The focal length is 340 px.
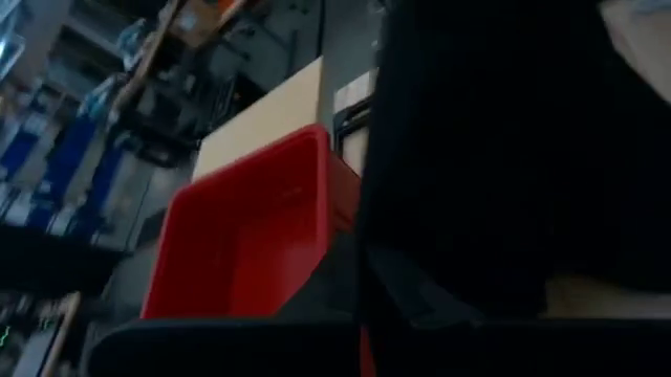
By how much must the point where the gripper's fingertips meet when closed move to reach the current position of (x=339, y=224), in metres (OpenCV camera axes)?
(-0.008, 0.037, 0.470)

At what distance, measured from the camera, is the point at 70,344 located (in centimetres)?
203.7

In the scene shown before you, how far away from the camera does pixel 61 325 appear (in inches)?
79.33

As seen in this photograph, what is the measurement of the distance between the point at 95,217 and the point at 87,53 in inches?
88.88

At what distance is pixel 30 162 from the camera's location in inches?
179.33

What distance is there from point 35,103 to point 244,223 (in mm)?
5685

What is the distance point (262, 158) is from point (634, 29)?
64.7cm

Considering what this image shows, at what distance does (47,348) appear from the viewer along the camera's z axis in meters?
1.963

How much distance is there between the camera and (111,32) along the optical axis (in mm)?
4418

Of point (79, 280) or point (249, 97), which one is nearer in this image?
point (249, 97)

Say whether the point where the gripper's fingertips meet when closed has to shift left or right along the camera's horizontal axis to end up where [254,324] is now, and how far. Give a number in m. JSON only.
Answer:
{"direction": "left", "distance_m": 0.019}

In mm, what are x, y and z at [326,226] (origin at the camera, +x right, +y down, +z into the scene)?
(-17, 51, 499)

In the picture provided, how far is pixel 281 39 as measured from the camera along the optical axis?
3390mm

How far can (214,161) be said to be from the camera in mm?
1305

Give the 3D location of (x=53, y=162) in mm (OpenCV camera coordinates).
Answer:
(-3981, -407, 4706)

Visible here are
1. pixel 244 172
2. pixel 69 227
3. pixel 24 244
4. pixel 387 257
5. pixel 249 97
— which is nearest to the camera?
pixel 387 257

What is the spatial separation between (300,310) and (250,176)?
0.687 meters

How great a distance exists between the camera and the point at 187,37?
9.184 ft

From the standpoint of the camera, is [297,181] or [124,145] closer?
[297,181]

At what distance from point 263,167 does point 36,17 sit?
5.656 m

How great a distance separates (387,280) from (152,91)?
13.141ft

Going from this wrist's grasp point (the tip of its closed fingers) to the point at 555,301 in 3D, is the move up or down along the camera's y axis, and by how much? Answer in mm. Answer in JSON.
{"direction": "down", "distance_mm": 121}

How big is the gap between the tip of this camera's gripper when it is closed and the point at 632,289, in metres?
0.447

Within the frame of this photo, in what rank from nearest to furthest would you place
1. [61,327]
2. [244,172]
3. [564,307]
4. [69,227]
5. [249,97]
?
1. [564,307]
2. [244,172]
3. [61,327]
4. [249,97]
5. [69,227]

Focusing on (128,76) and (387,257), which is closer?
(387,257)

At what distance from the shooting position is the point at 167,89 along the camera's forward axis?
330.0 centimetres

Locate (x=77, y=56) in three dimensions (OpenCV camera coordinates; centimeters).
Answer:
(-355.1, -185.1, 456.8)
